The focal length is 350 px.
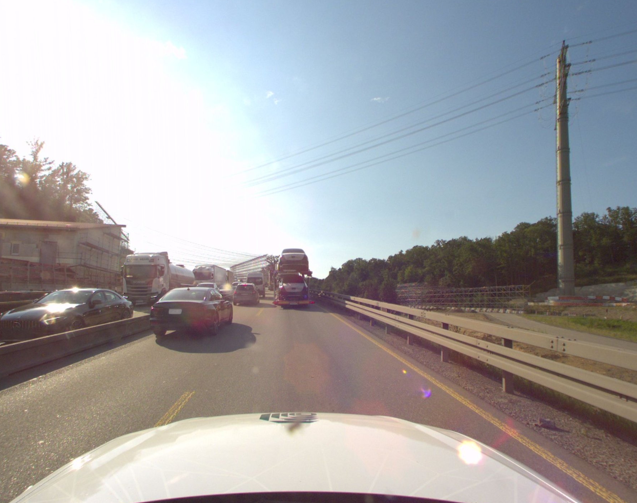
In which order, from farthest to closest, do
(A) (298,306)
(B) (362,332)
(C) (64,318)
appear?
(A) (298,306) → (B) (362,332) → (C) (64,318)

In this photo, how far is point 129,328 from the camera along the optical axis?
32.2 ft

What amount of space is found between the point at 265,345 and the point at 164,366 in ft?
9.17

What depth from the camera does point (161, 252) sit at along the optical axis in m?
24.4

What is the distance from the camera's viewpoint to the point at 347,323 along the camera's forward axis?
13.2 m

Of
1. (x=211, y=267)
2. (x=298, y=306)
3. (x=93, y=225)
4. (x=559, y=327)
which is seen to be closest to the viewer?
(x=298, y=306)

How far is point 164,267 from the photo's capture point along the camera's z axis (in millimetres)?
24148

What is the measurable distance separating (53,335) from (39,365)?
71cm

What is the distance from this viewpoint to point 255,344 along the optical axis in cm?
848

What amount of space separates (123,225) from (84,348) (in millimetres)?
39181

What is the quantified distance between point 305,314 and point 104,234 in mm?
30487

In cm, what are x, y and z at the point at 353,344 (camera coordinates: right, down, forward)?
(85, 231, 868)

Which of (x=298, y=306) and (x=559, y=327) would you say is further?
(x=559, y=327)

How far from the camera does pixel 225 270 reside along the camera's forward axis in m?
58.4

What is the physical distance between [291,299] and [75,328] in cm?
1475

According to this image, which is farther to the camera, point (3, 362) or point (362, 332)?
point (362, 332)

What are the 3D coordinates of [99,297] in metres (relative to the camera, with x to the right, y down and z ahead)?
(-7.09, 1.47, 10.50)

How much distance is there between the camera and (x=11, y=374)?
5.29m

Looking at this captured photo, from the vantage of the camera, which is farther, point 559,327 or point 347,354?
point 559,327

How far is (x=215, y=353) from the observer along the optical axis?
7.39 meters

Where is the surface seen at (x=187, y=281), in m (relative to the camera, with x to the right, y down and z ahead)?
(-12.41, 2.75, 31.48)

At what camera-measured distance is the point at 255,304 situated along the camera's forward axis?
79.6 ft

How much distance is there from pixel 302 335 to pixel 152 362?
186 inches
